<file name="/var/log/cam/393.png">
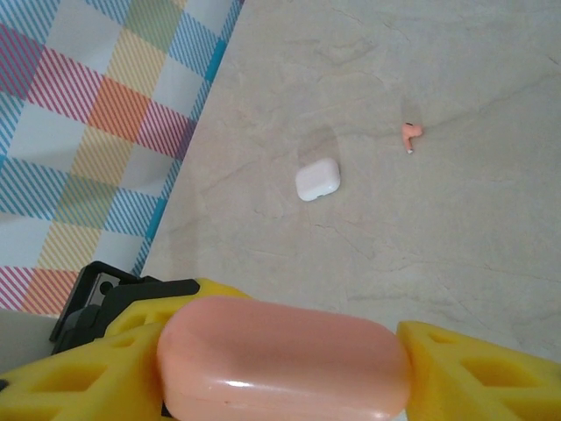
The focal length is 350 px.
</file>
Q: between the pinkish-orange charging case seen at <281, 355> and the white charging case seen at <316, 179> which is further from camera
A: The white charging case.
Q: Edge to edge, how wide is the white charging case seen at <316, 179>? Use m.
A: 0.057 meters.
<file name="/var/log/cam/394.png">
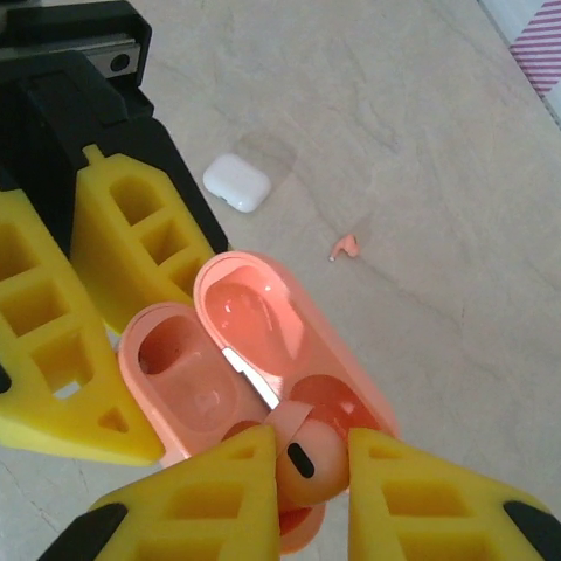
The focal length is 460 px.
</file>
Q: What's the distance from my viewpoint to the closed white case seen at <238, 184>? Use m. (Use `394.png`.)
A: 0.421 meters.
